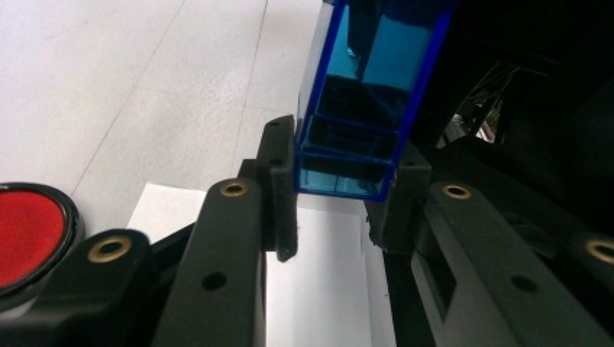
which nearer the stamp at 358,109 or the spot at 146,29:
stamp at 358,109
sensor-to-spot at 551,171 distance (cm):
28
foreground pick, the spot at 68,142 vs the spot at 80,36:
spot at 68,142
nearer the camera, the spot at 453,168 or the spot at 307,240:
spot at 307,240
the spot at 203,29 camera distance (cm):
33
